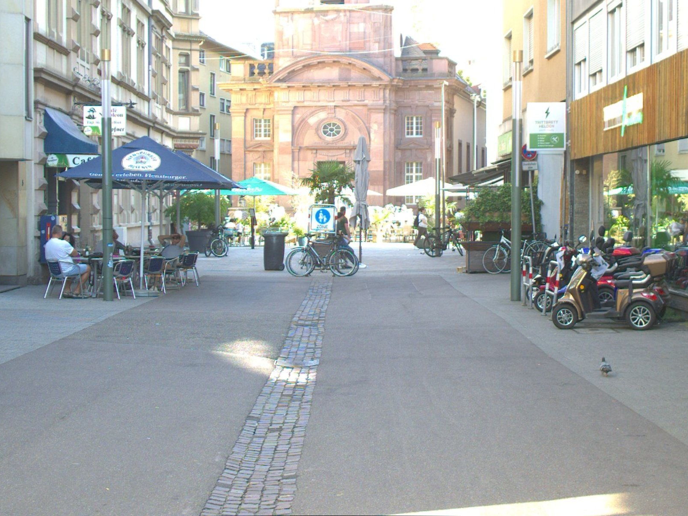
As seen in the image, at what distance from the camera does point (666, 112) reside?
74.6 ft

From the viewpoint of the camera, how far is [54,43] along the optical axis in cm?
3188

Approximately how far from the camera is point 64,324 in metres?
20.8

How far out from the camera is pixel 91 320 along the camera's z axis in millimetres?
21575

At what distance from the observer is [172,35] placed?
172 feet

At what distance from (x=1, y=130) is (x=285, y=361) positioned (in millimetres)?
12098

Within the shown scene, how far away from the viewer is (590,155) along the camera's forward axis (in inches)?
1192

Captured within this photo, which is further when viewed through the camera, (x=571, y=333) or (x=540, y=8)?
(x=540, y=8)

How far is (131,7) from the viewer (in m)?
42.9

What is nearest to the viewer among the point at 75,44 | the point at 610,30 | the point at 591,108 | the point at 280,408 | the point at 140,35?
the point at 280,408

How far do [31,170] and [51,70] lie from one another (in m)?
2.44

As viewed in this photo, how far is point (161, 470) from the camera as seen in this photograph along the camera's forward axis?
9.09 meters

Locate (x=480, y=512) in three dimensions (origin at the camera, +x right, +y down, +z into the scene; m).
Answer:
(0.74, 1.37, 8.02)

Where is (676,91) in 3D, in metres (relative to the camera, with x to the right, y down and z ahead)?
(4.95, -2.46, 22.02)

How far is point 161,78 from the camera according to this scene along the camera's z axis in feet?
163

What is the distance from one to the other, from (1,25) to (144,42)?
1819 centimetres

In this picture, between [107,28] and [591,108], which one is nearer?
[591,108]

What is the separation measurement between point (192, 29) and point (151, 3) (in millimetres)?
10428

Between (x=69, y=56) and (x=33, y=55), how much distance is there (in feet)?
17.1

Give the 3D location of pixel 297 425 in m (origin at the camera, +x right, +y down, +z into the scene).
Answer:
(-0.36, 1.30, 11.53)

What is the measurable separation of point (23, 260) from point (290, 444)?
20.3 meters

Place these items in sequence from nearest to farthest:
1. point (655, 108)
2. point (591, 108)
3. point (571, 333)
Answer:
1. point (571, 333)
2. point (655, 108)
3. point (591, 108)

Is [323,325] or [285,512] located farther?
[323,325]
